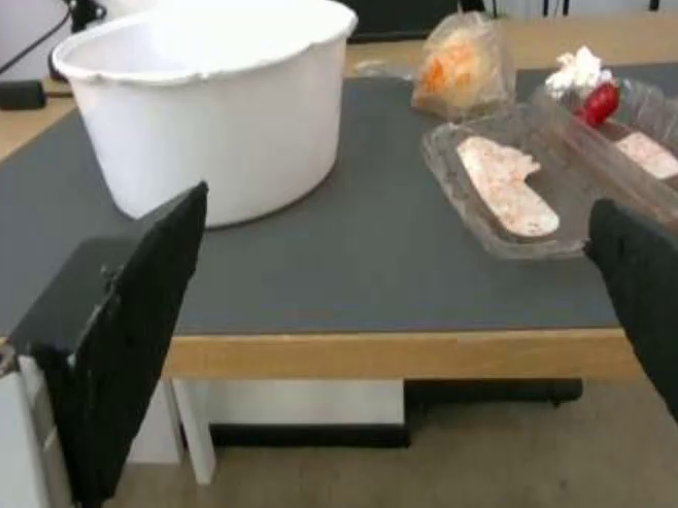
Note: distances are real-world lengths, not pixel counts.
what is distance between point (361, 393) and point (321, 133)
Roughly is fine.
Approximately 83cm.

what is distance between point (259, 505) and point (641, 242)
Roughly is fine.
Approximately 113cm.

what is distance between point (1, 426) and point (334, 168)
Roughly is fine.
Approximately 36cm.

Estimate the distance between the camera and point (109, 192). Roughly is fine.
Approximately 42cm.

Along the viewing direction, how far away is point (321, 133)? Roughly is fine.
Approximately 37cm.

